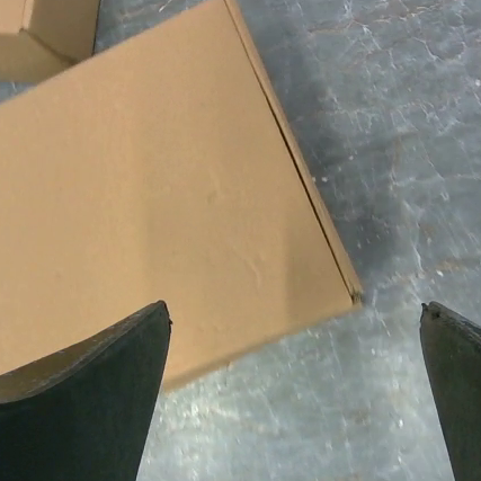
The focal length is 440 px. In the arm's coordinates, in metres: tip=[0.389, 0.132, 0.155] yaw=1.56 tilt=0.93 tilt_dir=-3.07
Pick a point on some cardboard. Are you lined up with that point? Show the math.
Cardboard: at (144, 178)
Spot straight below the gripper: (311, 301)
Error right in the image ≈ -0.090 m
Error up in the image ≈ 0.067 m
Image right, in the arm's axes = (cos(yaw), sin(yaw)) = (cos(1.56), sin(1.56)) = (0.011, 1.000)
Image up, in the arm's axes = (-sin(yaw), cos(yaw)) = (-1.000, 0.011)
Move = error right × image right + error up × image up = -0.090 × (0.011, 1.000) + 0.067 × (-1.000, 0.011) = (-0.068, -0.089) m
New position = tip + move = (0.389, 0.132) + (-0.068, -0.089) = (0.321, 0.043) m
Distance to move = √((-0.068)² + (-0.089)²) = 0.112 m
Lined up (within 0.02 m)? 0.112 ≥ 0.02, so no
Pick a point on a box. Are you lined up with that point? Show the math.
Box: at (9, 36)
Spot straight below the gripper: (311, 301)
Error right in the image ≈ -0.173 m
Error up in the image ≈ 0.151 m
Image right, in the arm's axes = (cos(yaw), sin(yaw)) = (cos(1.56), sin(1.56)) = (0.011, 1.000)
Image up, in the arm's axes = (-sin(yaw), cos(yaw)) = (-1.000, 0.011)
Move = error right × image right + error up × image up = -0.173 × (0.011, 1.000) + 0.151 × (-1.000, 0.011) = (-0.153, -0.171) m
New position = tip + move = (0.389, 0.132) + (-0.153, -0.171) = (0.236, -0.039) m
Distance to move = √((-0.153)² + (-0.171)²) = 0.229 m
Lined up (within 0.02 m)? 0.229 ≥ 0.02, so no
